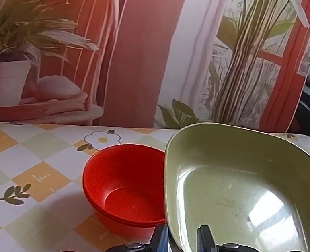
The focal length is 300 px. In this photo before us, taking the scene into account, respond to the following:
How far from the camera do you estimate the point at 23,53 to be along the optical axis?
1.599 ft

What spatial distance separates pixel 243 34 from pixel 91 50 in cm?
32.0

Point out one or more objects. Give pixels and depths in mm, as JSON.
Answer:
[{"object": "plate", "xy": [239, 194], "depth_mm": 218}]

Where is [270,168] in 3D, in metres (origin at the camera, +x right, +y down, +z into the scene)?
(0.098, 0.035, 0.240)

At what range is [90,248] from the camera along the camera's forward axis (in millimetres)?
299

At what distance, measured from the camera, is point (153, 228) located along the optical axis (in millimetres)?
296

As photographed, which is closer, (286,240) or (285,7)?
(286,240)

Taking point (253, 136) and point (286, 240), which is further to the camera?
point (253, 136)

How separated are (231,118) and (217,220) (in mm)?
568

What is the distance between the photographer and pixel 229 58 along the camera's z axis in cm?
63.9

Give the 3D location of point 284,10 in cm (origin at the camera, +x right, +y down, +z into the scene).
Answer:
(28.5, -27.1, 60.2)

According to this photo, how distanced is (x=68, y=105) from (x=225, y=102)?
0.361m

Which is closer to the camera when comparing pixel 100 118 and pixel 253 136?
pixel 253 136

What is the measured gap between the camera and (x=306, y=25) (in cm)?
64.4

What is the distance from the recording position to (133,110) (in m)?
0.641

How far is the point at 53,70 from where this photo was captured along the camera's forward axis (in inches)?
21.00

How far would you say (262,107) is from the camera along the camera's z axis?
0.736m

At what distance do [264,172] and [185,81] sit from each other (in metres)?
0.423
